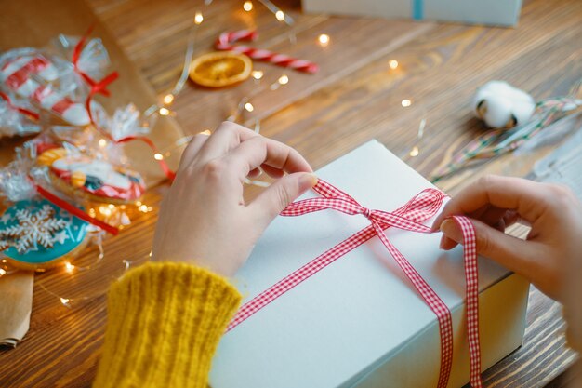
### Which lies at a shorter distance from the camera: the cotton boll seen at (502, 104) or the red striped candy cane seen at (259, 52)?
the cotton boll

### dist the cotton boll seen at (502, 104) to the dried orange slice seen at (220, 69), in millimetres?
306 millimetres

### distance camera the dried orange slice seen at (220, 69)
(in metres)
0.975 metres

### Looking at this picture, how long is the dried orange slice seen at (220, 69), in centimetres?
6.7 centimetres

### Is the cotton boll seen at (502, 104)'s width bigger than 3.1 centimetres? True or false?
true

